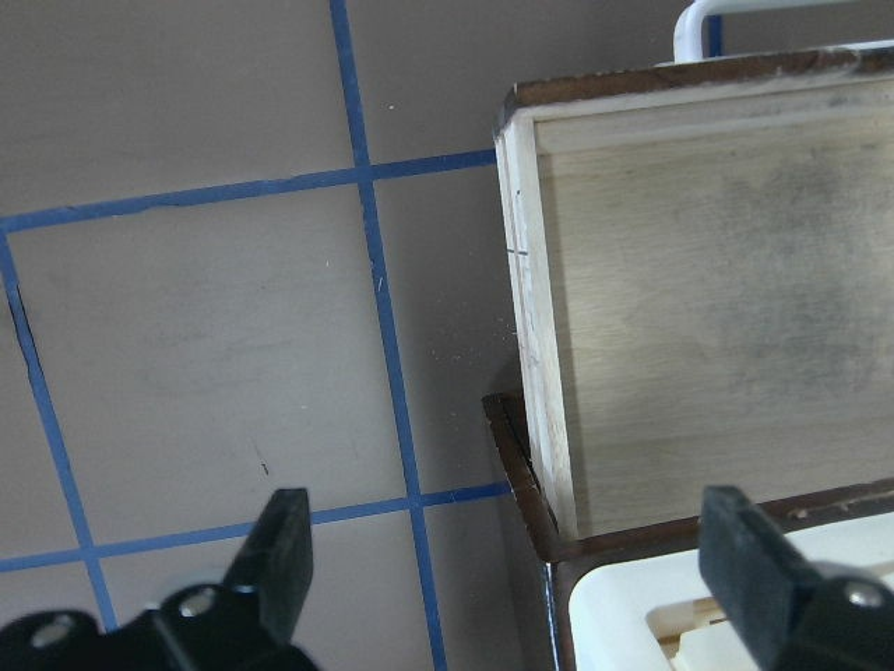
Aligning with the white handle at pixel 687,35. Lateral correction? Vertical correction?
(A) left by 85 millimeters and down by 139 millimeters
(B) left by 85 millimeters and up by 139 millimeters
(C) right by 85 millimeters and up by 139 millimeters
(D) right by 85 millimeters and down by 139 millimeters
(C) right by 85 millimeters and up by 139 millimeters
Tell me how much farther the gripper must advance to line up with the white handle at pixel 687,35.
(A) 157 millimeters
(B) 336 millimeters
(A) 157 millimeters
